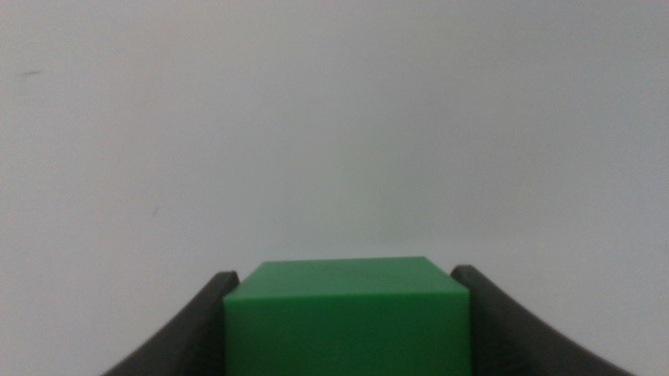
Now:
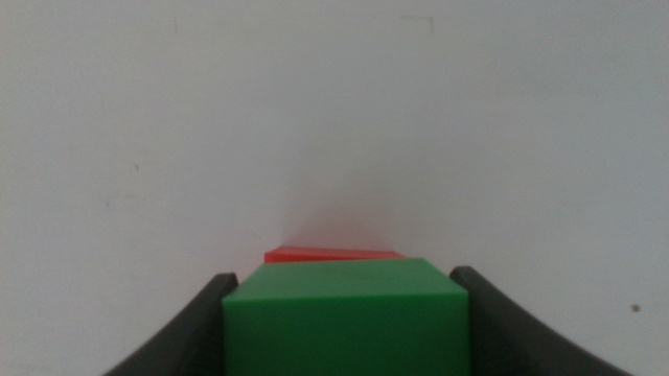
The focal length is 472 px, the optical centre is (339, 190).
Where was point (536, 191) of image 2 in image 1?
out of view
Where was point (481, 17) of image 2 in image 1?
out of view
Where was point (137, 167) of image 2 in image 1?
out of view
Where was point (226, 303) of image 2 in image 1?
on the gripper
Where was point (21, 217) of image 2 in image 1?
out of view
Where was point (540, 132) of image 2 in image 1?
out of view
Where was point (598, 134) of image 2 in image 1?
out of view
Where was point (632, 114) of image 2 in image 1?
out of view
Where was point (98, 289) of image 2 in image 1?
out of view
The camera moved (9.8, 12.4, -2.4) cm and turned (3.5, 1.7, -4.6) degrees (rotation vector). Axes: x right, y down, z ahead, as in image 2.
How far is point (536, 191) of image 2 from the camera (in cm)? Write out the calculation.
Match in image 1: out of view, so can't triangulate
Depth by eye ≈ 20.6 cm
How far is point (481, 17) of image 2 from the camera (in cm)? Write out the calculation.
Match in image 1: out of view, so can't triangulate
Depth by eye ≈ 21.2 cm
